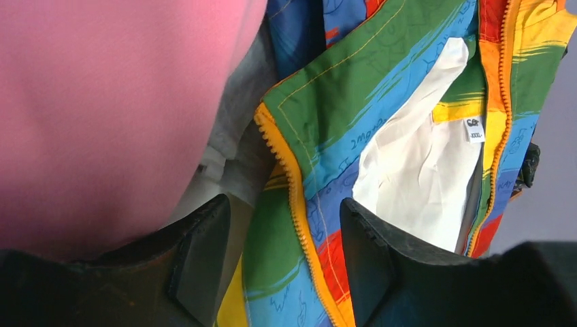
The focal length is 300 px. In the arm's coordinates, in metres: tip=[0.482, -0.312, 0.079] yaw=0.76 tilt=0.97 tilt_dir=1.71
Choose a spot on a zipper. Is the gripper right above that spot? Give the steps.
Zipper: pixel (505, 51)
Where the gripper would land: (278, 199)
Offset right in the image ≈ 0.203 m
Offset up in the image ≈ 0.098 m
Image right, in the arm's axes = (cos(yaw), sin(yaw)) = (cos(0.76), sin(0.76)) = (0.725, 0.689)
Image up, in the arm's axes = (-sin(yaw), cos(yaw)) = (-0.689, 0.725)
Move = offset right × image right + offset up × image up = 0.203 × (0.725, 0.689) + 0.098 × (-0.689, 0.725) = (0.080, 0.211) m
Goal = tip + move = (0.482, -0.312) + (0.080, 0.211) = (0.562, -0.101) m
Length of the move = √(0.080² + 0.211²) = 0.226 m
Lined up (within 0.02 m)? 0.226 ≥ 0.02, so no
